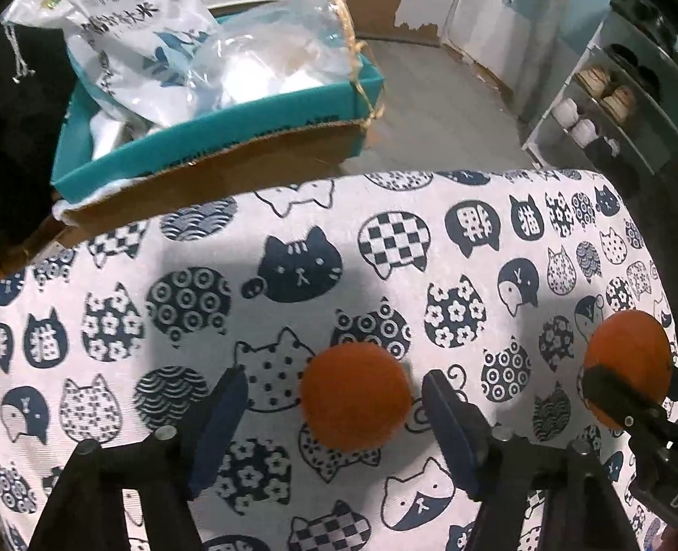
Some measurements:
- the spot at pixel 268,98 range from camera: 228 millimeters.
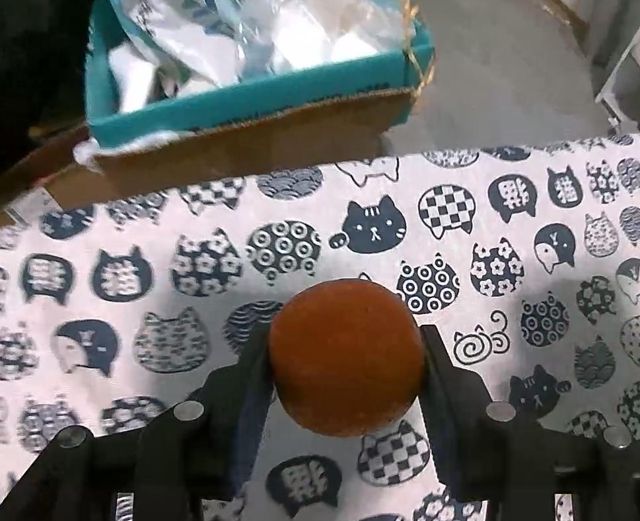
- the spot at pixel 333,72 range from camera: 345 millimeters.
